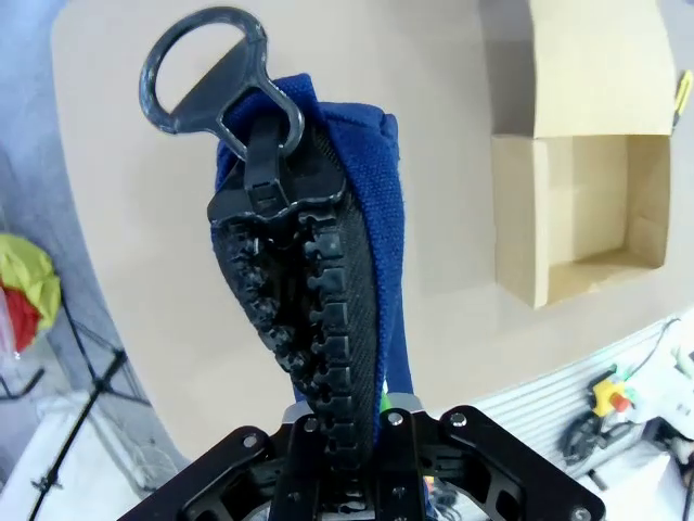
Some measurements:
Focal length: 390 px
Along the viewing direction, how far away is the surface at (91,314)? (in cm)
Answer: about 123.7 centimeters
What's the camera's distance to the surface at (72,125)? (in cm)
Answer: about 32.2 centimeters
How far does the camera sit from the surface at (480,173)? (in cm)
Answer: about 42.2 centimeters
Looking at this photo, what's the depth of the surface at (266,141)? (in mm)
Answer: about 90 millimeters
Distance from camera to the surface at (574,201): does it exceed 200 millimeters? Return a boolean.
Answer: true
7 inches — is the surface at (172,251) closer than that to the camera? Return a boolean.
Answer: false
